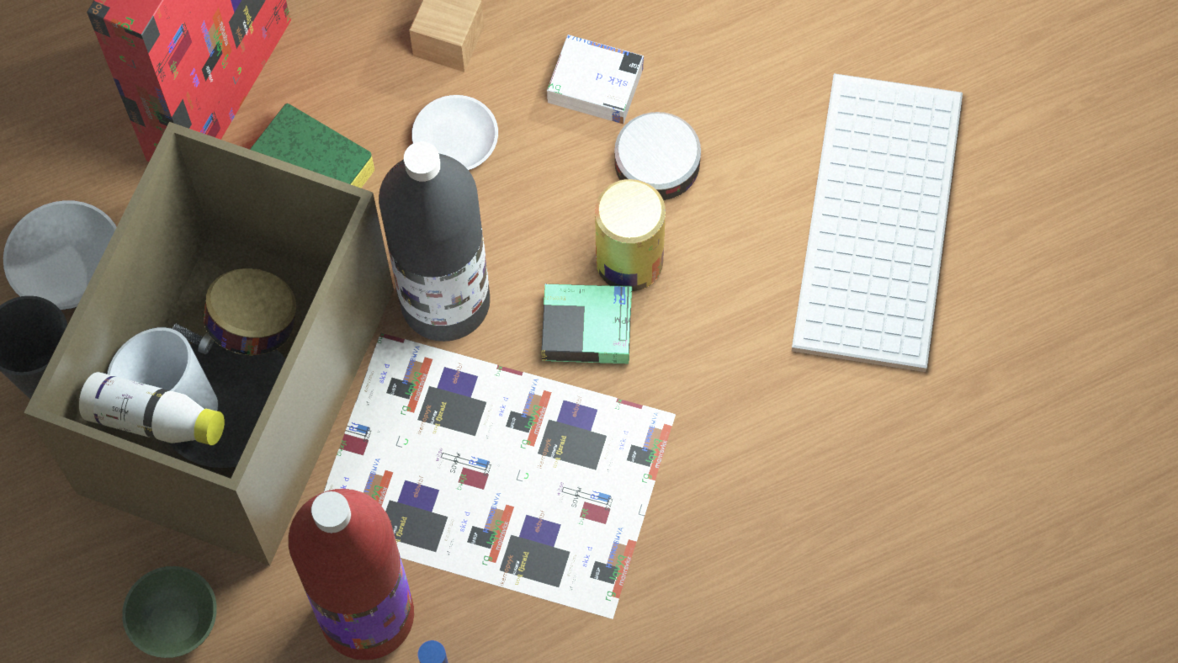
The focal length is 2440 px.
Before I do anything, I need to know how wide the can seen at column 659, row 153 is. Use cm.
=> 9
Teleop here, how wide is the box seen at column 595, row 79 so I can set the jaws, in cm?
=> 8
